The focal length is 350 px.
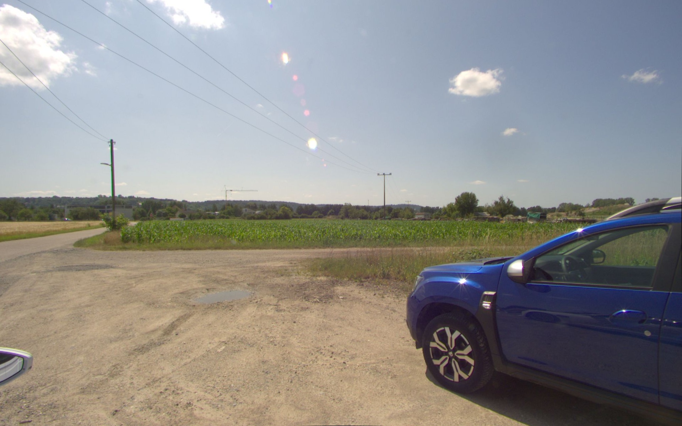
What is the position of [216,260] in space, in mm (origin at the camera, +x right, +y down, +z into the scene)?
(-4411, 1384, 12291)

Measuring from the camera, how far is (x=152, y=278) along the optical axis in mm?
8837

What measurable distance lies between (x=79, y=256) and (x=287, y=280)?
9.62m

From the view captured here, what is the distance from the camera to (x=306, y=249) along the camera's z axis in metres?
15.9

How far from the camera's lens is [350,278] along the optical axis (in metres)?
8.36

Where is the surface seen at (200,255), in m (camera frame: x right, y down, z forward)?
(-5.50, 1.36, 13.58)

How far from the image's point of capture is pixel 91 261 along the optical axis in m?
12.1

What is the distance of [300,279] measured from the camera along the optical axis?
8.91 m

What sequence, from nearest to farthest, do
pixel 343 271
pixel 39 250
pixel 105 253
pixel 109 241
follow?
pixel 343 271 → pixel 105 253 → pixel 39 250 → pixel 109 241

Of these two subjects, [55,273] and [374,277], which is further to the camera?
[55,273]

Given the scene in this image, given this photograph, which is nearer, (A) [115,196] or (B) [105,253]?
(B) [105,253]

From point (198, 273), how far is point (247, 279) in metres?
1.63

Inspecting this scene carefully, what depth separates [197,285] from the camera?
26.3 ft

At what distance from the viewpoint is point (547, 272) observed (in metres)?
2.96

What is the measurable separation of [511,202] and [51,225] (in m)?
83.1

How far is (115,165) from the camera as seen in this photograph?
105ft

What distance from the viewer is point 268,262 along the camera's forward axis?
39.1ft

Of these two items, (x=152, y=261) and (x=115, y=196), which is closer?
(x=152, y=261)

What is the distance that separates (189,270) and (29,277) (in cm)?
357

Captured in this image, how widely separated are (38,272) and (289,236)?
10.5 m

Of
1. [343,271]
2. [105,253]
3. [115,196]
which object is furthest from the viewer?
[115,196]

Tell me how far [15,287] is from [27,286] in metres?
0.21

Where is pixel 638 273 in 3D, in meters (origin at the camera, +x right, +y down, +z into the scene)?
(2.87, 0.50, 3.36)
